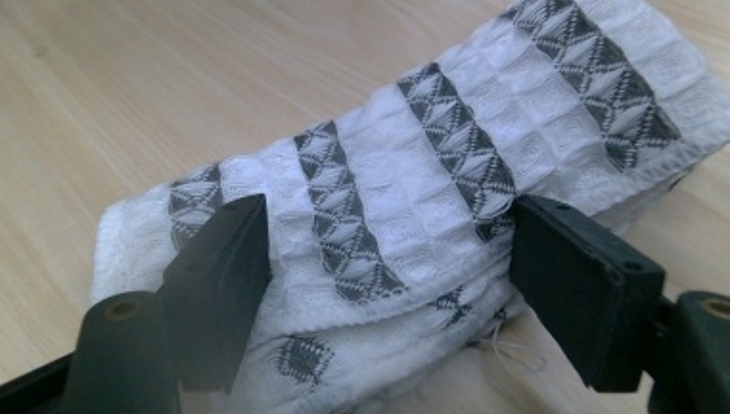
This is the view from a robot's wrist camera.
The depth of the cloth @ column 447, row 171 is 0.098 m.
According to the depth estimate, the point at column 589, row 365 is 0.072 m from the camera.
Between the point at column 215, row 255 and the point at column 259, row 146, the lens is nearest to the point at column 215, row 255.
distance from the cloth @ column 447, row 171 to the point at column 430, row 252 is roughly 0.020 m
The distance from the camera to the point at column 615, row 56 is 0.105 m.
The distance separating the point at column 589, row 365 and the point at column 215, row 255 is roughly 0.067 m.
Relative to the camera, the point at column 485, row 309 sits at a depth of 0.095 m.
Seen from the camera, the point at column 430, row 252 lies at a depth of 0.091 m.
